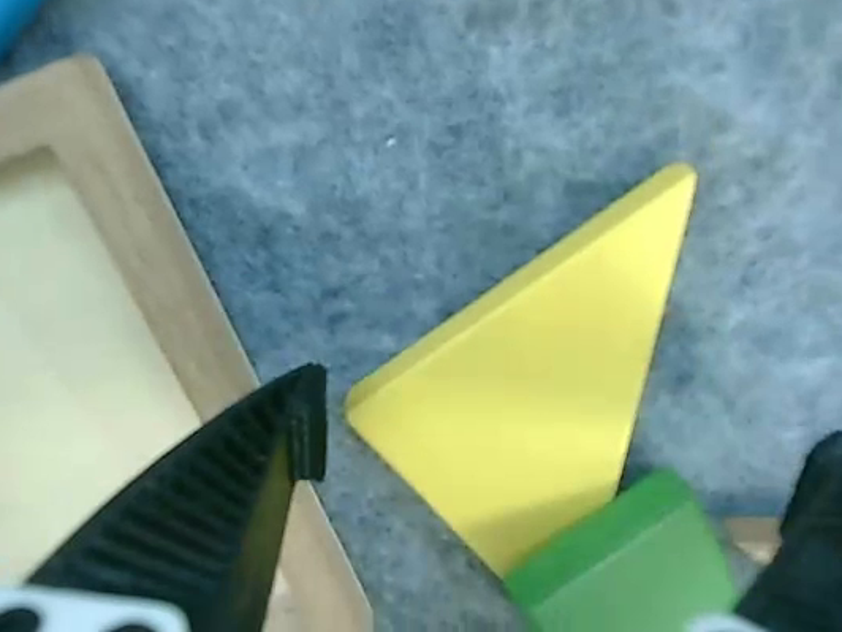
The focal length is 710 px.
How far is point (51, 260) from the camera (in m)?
0.12
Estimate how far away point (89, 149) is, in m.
0.11
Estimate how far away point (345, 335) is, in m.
0.12
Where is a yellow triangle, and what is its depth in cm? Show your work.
Location: (504, 414)
Endpoints: (507, 277), (628, 446)
Size in the image = √((628 - 507)² + (446 - 277)²) = 208 px
Actual size ≈ 3.5 cm
Distance from the camera = focal length · actual size / size in the image = 710 · 3.5 / 208 = 11.9 cm
